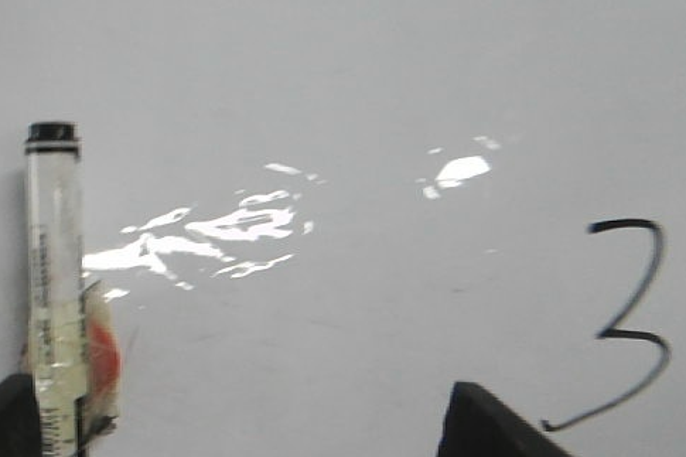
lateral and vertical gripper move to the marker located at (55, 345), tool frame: Left: 5.1 centimetres; down: 2.7 centimetres
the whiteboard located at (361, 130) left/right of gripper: Right
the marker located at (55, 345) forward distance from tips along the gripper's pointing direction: 7.4 centimetres
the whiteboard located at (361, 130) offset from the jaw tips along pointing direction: 14.5 centimetres
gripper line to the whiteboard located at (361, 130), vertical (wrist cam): Up: 1.8 centimetres
